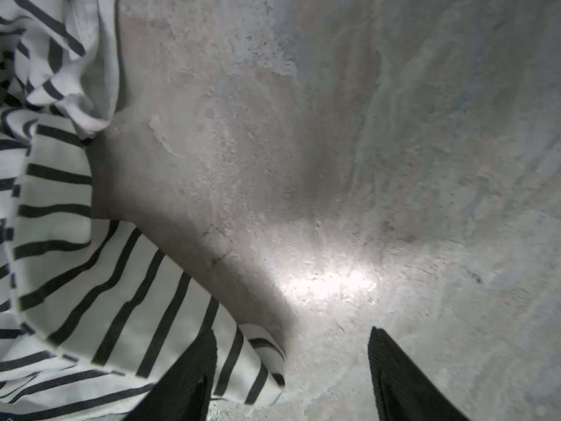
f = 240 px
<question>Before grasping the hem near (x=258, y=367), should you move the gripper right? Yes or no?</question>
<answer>No.</answer>
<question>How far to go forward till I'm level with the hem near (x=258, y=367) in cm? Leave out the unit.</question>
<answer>1.8</answer>
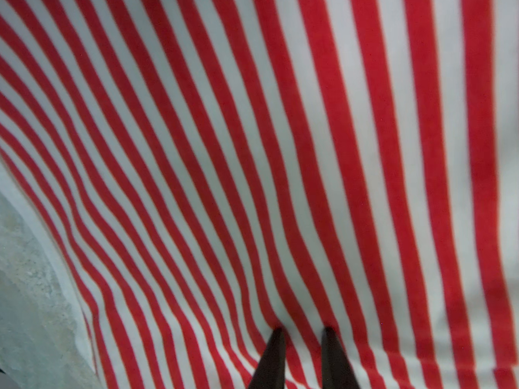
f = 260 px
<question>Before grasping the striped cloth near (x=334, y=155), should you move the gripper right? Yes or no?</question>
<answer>Yes.</answer>
